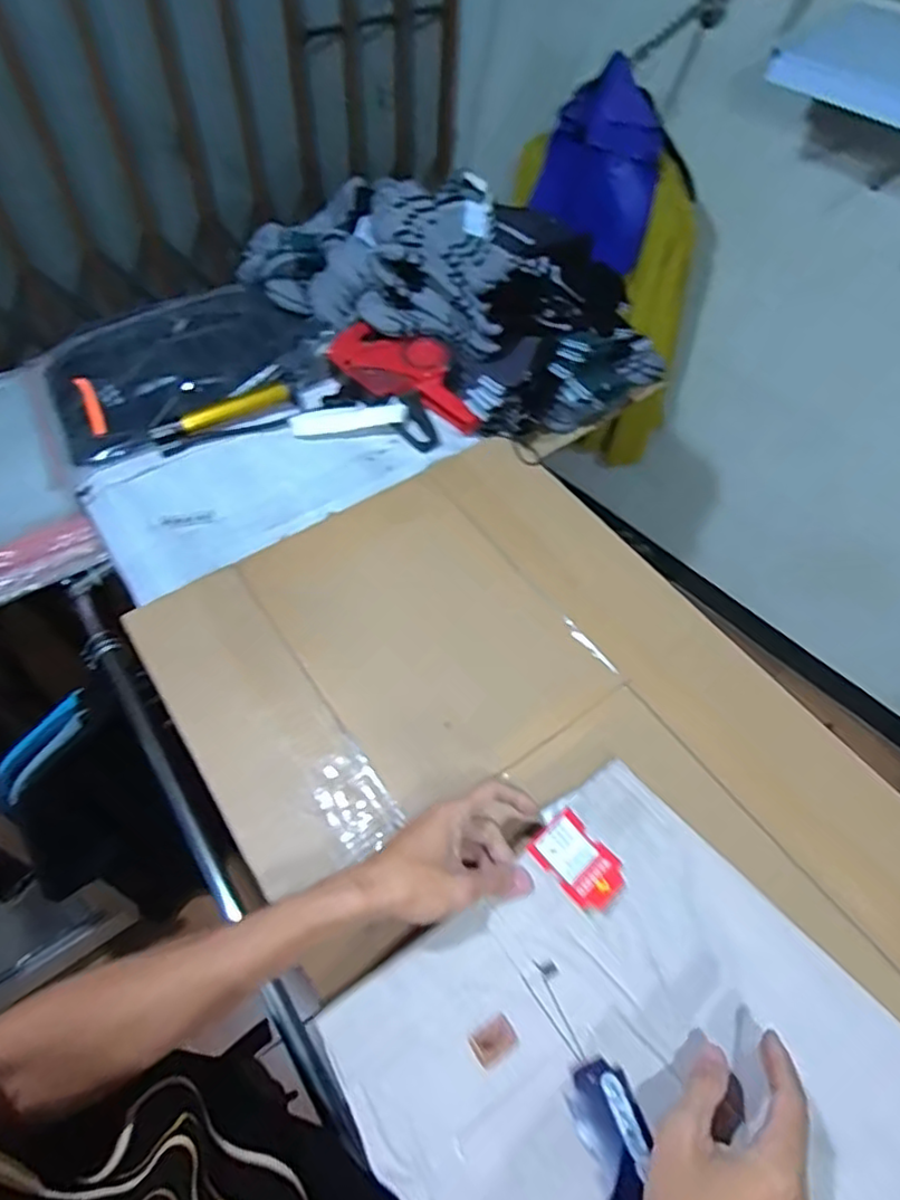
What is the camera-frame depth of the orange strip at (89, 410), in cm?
90.4
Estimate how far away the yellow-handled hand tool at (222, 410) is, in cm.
87.9
